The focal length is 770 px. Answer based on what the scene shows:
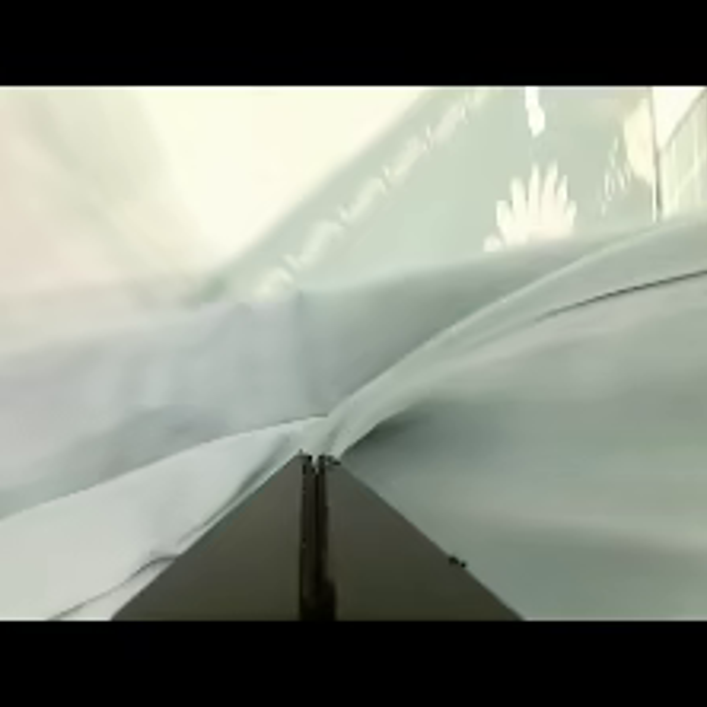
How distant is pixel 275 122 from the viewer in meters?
0.27

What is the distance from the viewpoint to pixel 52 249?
220mm

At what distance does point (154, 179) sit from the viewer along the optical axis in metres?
0.24

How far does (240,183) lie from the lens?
0.865 ft

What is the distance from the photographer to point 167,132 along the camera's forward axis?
245mm

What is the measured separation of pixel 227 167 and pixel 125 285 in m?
0.06

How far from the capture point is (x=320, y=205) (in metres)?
0.29

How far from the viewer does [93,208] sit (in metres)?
0.23

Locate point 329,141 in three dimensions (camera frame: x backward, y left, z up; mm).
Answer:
(-292, 9, 81)

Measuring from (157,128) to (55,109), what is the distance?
0.03 m

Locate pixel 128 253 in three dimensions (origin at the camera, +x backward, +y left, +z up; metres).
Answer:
(-0.236, 0.070, 0.031)

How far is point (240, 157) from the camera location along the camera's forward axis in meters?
0.26

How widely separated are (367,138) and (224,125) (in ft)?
0.22

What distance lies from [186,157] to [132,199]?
0.03 m

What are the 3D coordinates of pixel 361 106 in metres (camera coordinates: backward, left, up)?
(-0.303, -0.003, 0.097)

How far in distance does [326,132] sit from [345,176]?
1.9 centimetres

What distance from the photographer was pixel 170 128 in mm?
246

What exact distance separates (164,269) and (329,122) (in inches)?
3.63
